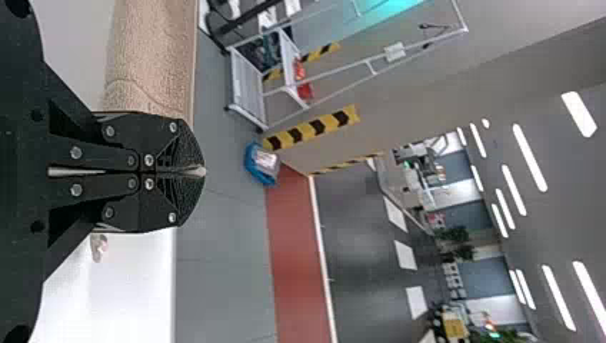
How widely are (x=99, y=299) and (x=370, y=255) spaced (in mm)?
4360

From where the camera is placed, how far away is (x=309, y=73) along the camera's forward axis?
2.464m

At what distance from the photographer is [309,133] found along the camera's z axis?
2.333 meters

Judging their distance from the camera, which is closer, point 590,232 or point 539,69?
point 539,69

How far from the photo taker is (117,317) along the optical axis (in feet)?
1.245

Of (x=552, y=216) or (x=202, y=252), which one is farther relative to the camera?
(x=552, y=216)

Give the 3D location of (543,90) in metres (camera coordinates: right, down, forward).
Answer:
(1.679, -0.565, 2.186)

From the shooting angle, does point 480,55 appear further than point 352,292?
No

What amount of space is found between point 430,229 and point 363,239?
33.252 feet

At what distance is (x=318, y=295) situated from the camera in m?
2.620

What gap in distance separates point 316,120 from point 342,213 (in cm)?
181.7

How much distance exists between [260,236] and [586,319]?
20.529ft

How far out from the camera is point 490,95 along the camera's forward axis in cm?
215.8

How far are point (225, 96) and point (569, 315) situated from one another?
771.3 centimetres

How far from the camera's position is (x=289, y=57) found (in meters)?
2.239

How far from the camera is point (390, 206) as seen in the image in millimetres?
7041

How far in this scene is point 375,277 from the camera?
14.115 ft

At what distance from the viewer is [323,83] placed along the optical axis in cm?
235.7

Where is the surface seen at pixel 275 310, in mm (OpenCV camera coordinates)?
(-212, 915, 2009)

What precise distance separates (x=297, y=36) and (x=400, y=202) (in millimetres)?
6219

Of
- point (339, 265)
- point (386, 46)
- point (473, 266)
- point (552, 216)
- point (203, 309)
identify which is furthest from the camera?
point (473, 266)

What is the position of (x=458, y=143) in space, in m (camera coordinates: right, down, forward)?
(6.733, -1.189, 13.841)

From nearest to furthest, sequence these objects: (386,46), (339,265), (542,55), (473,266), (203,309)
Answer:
1. (203,309)
2. (542,55)
3. (386,46)
4. (339,265)
5. (473,266)
